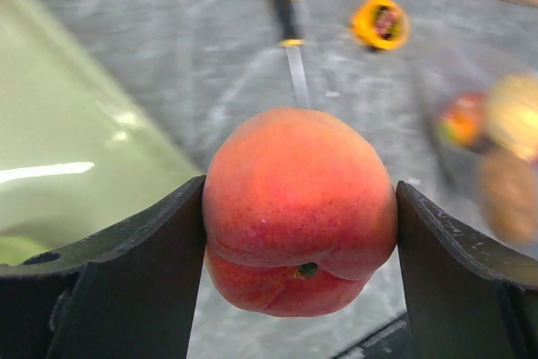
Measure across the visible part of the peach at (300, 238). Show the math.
True span ≈ 7.7 cm
Edges: (300, 109), (300, 316)
Apparent span = 316 - 109 = 207 px
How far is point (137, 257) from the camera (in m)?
0.082
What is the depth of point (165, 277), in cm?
9.5
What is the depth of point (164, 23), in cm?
33.7
